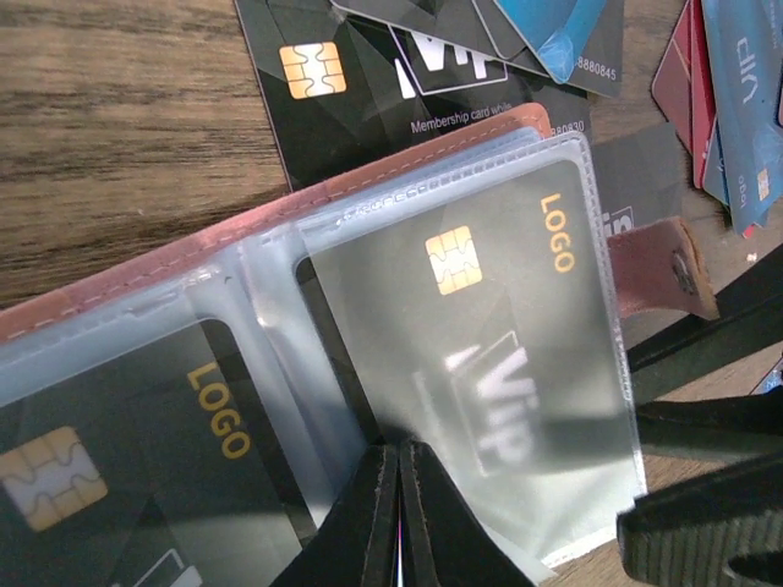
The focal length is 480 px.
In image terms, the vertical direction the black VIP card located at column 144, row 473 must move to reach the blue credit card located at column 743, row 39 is up.
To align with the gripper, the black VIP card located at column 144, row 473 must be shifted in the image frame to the right.
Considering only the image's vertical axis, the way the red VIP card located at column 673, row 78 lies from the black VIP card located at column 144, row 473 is up.
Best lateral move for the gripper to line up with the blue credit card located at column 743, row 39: right.
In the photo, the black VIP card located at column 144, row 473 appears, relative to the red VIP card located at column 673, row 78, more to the left.
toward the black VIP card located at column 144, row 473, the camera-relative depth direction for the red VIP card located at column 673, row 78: closer
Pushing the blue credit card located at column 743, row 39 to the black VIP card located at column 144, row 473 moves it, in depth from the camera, closer
